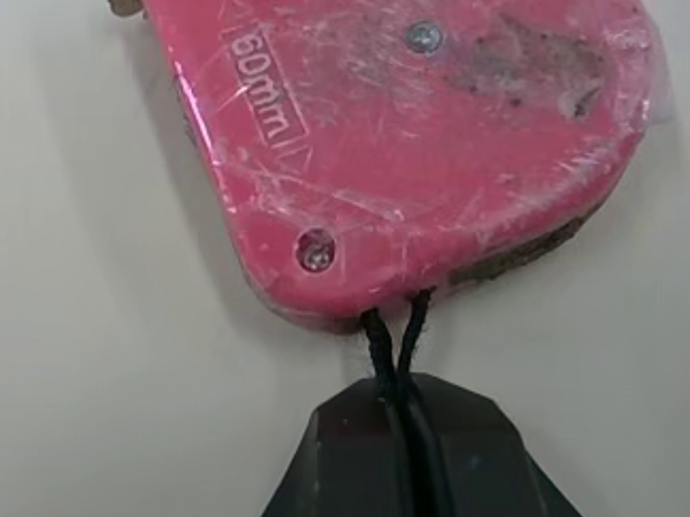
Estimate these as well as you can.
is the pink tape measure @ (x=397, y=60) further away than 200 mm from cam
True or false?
False.
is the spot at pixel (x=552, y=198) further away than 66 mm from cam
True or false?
True.
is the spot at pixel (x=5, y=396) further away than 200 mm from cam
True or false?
False.
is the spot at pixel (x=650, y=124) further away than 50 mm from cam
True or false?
True.
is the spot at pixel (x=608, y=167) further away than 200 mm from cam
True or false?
False.
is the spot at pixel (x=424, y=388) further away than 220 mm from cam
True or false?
False.
